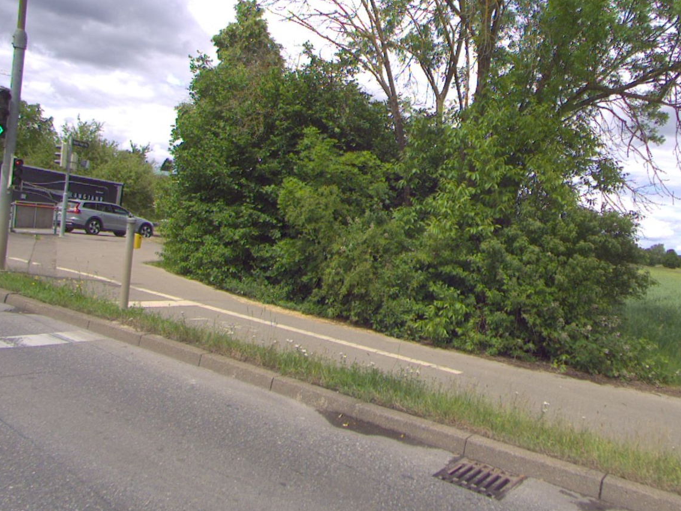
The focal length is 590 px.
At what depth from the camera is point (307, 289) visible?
13.4 meters

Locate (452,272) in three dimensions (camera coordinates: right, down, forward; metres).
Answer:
(2.08, 0.30, 10.77)

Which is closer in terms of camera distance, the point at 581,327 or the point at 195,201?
the point at 581,327

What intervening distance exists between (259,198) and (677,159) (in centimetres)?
965

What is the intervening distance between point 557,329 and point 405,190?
5493 millimetres

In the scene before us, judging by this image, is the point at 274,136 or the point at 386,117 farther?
the point at 386,117

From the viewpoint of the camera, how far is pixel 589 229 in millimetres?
10335

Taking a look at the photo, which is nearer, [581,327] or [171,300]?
[581,327]

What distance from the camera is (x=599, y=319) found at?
1029cm

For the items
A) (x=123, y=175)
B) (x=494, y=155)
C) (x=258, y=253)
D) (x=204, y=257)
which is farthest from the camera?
(x=123, y=175)

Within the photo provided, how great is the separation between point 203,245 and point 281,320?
495 cm

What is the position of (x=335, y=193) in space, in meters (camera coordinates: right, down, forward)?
(-0.08, -1.17, 11.51)

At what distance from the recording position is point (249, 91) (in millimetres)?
15080

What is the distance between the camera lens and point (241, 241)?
13596 mm

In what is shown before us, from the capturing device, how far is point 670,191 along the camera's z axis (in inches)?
380

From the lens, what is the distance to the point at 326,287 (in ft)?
36.3

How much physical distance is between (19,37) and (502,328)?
9.72 m

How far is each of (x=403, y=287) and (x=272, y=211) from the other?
4.60m

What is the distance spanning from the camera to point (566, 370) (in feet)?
30.6

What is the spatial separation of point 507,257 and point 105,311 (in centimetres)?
650

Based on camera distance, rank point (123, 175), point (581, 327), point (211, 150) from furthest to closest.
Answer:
point (123, 175)
point (211, 150)
point (581, 327)

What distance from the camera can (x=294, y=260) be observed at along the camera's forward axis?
12.5 meters

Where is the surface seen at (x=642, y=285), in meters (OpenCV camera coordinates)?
(5.66, 0.54, 10.60)
